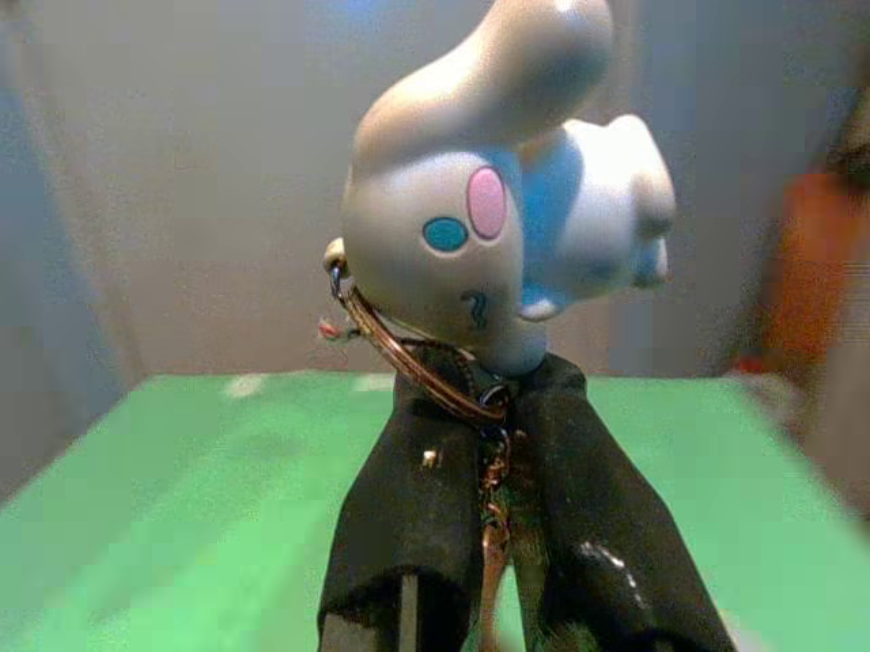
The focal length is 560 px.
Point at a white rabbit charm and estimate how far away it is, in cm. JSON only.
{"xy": [495, 189], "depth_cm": 7.2}
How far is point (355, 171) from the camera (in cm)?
7.5
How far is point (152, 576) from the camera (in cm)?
33.9
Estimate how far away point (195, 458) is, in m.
0.440
